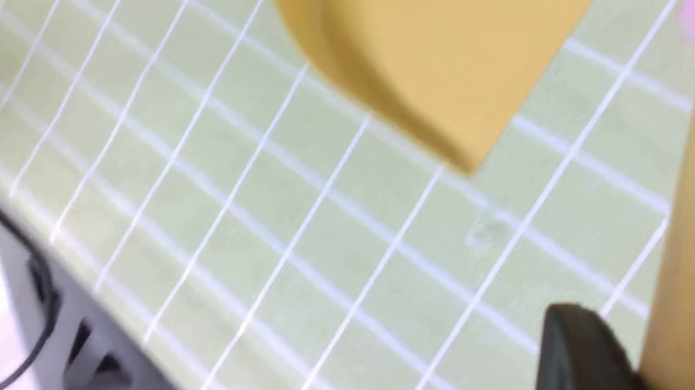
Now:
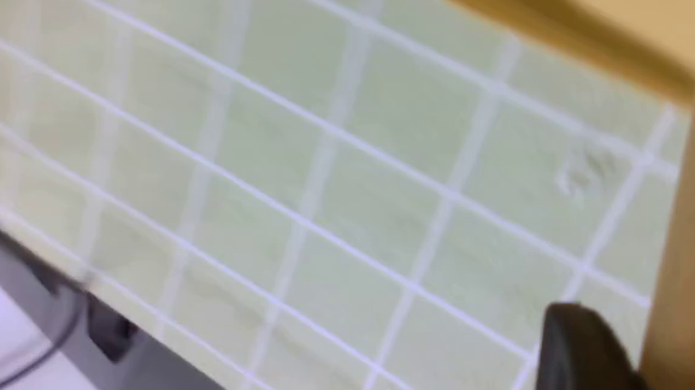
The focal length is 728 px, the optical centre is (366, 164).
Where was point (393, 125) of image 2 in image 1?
[366, 188]
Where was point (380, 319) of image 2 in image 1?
[324, 335]
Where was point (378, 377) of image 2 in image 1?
[313, 384]
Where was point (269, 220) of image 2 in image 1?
[261, 250]
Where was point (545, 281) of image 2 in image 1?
[447, 311]
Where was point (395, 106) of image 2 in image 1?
[370, 175]
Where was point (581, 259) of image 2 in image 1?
[473, 296]
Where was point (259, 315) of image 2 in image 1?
[232, 327]
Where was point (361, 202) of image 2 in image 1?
[332, 242]
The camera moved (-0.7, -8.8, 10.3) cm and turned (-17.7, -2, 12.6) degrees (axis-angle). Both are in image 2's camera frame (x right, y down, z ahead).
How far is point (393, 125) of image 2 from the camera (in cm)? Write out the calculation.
Match in image 1: (366, 188)
Lens distortion: small
Corrected for the turn = (366, 188) rotated by (17.7, 2, -12.6) degrees = (372, -44)
Shift in y = -44 - 125 = -169 px
Pixels from centre = -44 - 164 = -208 px
Depth = (focal length * move down - pixels from centre * move ahead) / shift = (728 * (-8.8) - (-208) * 10.3) / (-169) = (-6406.4 - (-2142.4)) / (-169) = -4264 / (-169) = 25.2 cm
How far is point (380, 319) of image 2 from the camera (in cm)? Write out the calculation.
Match in image 1: (324, 335)
Lens distortion: small
Corrected for the turn = (324, 335) rotated by (17.7, 2, -12.6) degrees = (363, 111)
Shift in y = 111 - 319 = -208 px
Pixels from centre = 111 - 164 = -53 px
Depth = (focal length * move down - pixels from centre * move ahead) / shift = (728 * (-8.8) - (-53) * 10.3) / (-208) = (-6406.4 - (-545.9)) / (-208) = -5860.5 / (-208) = 28.2 cm
